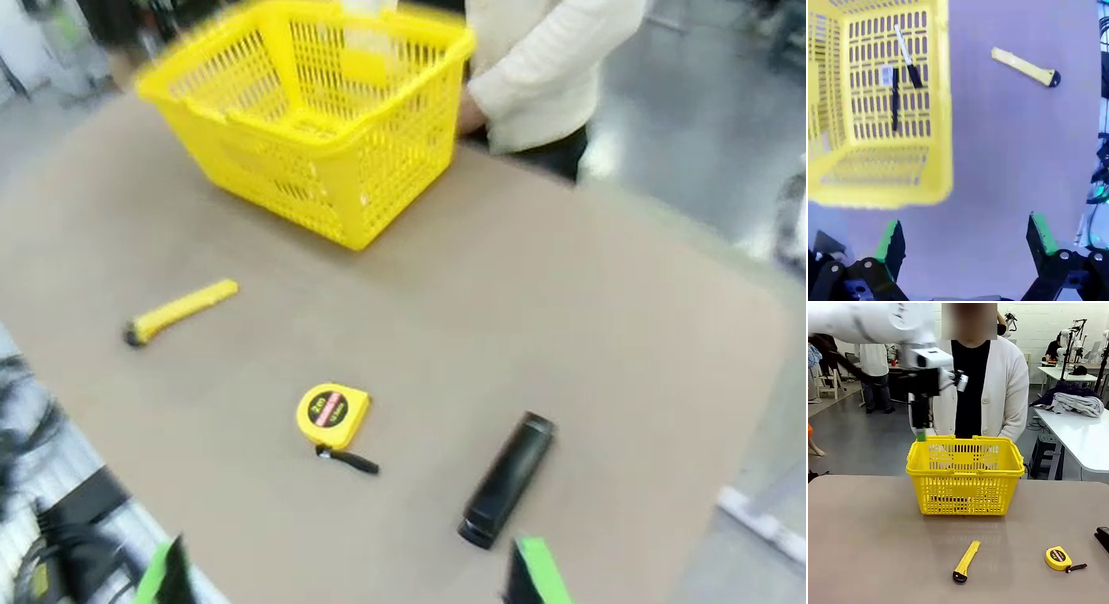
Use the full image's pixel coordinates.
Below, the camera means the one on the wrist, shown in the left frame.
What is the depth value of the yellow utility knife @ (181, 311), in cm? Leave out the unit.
64.9
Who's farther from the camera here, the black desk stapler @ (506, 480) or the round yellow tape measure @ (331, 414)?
round yellow tape measure
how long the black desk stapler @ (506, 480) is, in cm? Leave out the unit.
12.1
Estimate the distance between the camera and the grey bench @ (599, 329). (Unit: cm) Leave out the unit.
54.1
